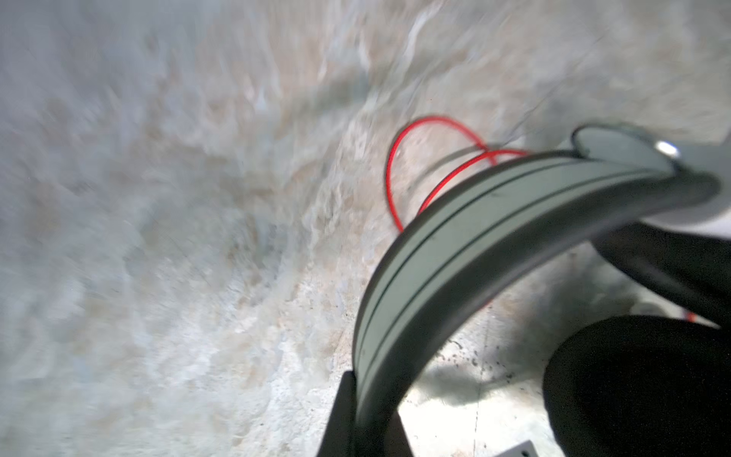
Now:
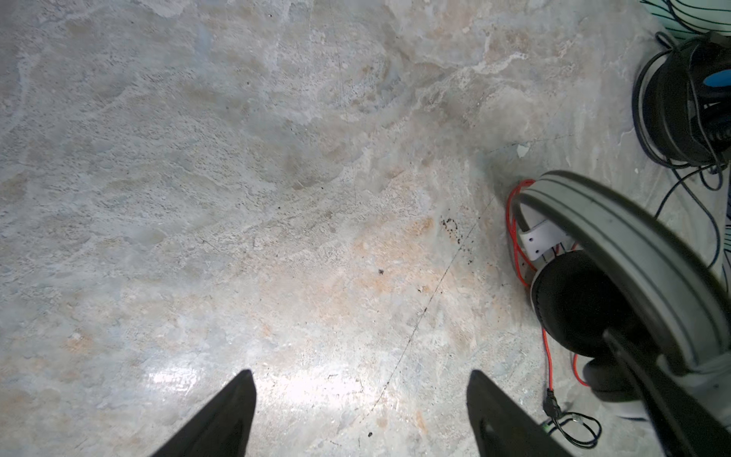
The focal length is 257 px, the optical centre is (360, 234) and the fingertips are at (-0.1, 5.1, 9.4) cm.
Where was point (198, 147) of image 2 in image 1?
out of view
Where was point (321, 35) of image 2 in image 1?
[167, 264]
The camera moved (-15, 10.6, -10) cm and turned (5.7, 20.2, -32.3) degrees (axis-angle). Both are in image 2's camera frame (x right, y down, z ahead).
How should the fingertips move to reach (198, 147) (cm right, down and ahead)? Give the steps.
Match in image 1: out of view, so can't triangulate
Depth by eye ≈ 19.4 cm
Right of the camera ≈ -12.2 cm
Down from the camera ≈ -6.2 cm
Offset = (right, down, depth) - fingertips = (-12.2, -6.2, 19.4) - (-0.1, 5.1, 9.4) = (-12.1, -11.3, 10.0) cm
Between the fingers? no
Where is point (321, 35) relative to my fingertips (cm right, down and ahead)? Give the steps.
Match in image 1: (167, 264)
Lens distortion: small
Corrected for the turn = (167, 264) rotated by (-5.7, -20.2, 32.3) degrees = (-15, 118)
Shift in x = -15 - 321 = -336 px
Pixels from centre = -15 - 360 = -375 px
Depth = (focal length × move right - pixels from centre × move ahead) / shift = (257 × (-15) - (-375) × (-10)) / (-336) = (-3855 - 3750) / (-336) = -7605 / (-336) = 22.6 cm
Right of the camera ≈ -3.4 cm
Down from the camera ≈ -16.4 cm
Offset = (right, down, depth) - fingertips = (-3.4, -16.4, 22.6) - (-0.1, 5.1, 9.4) = (-3.3, -21.5, 13.2) cm
Between the fingers? no
